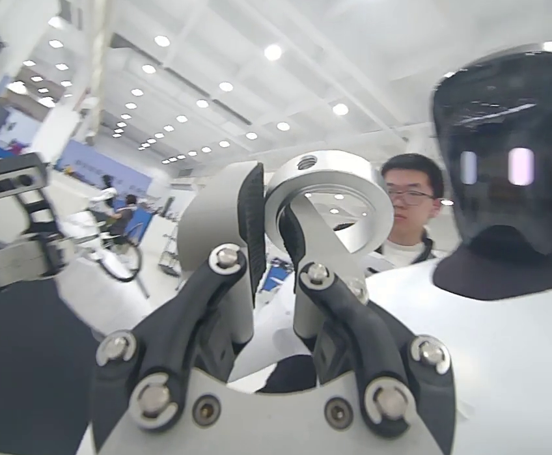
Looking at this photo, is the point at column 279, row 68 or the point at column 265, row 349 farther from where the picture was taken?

The point at column 279, row 68 is the farther one.

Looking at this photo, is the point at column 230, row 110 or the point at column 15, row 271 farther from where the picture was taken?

The point at column 230, row 110 is the farther one.

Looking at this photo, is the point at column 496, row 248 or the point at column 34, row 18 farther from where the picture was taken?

The point at column 34, row 18 is the farther one.

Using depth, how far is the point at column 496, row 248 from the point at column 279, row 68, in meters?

Just about 6.01 m.

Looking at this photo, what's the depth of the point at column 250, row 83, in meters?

Around 6.24 m.

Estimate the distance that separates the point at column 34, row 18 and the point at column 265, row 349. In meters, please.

approx 6.22 m

